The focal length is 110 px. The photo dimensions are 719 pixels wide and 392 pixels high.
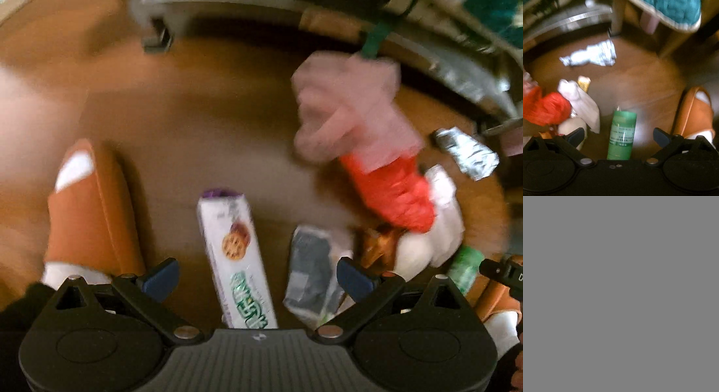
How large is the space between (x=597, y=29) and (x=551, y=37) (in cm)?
14.5

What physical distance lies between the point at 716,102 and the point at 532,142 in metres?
0.49

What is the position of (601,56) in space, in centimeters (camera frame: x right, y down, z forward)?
(-4.7, -9.8, 25.1)

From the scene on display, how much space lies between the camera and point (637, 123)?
0.26 meters

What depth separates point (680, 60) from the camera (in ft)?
1.00

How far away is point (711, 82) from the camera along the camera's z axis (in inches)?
12.26

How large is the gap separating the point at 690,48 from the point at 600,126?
395 millimetres

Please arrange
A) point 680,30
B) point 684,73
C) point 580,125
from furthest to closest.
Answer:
point 684,73 → point 580,125 → point 680,30

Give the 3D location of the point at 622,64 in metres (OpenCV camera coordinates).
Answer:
(0.003, -0.087, 0.279)

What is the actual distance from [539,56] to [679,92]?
1.399 ft

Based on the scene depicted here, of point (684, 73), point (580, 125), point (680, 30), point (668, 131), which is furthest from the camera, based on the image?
point (684, 73)

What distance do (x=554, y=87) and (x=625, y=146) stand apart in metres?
0.22

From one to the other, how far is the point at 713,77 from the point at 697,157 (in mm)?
425

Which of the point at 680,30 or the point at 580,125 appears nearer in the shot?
the point at 680,30

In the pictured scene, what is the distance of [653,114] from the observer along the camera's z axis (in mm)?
265

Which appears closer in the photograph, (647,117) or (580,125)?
(580,125)

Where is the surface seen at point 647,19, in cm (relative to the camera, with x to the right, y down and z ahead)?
(7.7, -22.7, 26.0)

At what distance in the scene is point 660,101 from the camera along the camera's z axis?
10.73 inches

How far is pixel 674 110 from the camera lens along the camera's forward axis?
0.895ft

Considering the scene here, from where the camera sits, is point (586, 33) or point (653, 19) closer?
point (653, 19)

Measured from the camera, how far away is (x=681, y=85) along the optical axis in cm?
28.8

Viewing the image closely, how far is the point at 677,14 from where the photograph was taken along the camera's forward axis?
11.9 centimetres

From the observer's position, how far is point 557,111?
194 mm
